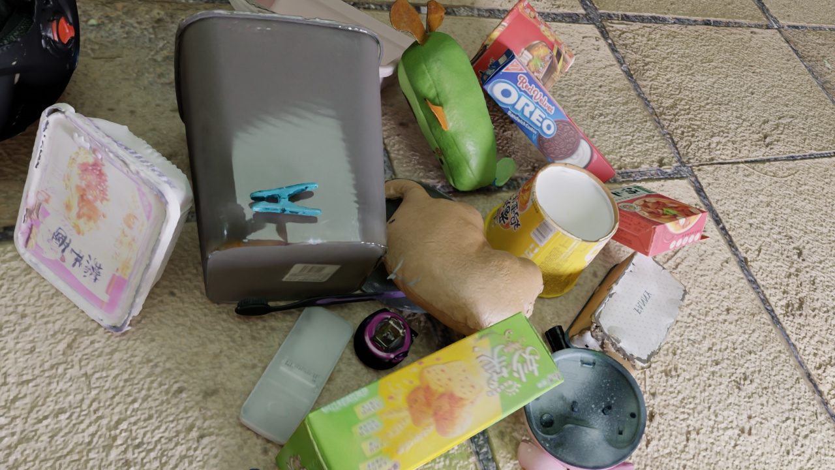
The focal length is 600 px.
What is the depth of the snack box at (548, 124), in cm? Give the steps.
Opposite edges: (495, 61), (605, 182)
Physical size ≈ 21.1 cm
Apparent size = √((605 - 495)² + (182 - 61)²) = 164 px
Depth = focal length · physical size / apparent size = 600 · 21.1 / 164 = 77.2 cm
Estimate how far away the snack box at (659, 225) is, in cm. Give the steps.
Opposite edges: (615, 201), (708, 237)
Physical size ≈ 12.7 cm
Apparent size = √((708 - 615)² + (237 - 201)²) = 100 px
Depth = focal length · physical size / apparent size = 600 · 12.7 / 100 = 76.2 cm
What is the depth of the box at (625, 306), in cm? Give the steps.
Opposite edges: (651, 257), (590, 349)
Physical size ≈ 12.9 cm
Apparent size = √((651 - 590)² + (349 - 257)²) = 110 px
Depth = focal length · physical size / apparent size = 600 · 12.9 / 110 = 70.4 cm
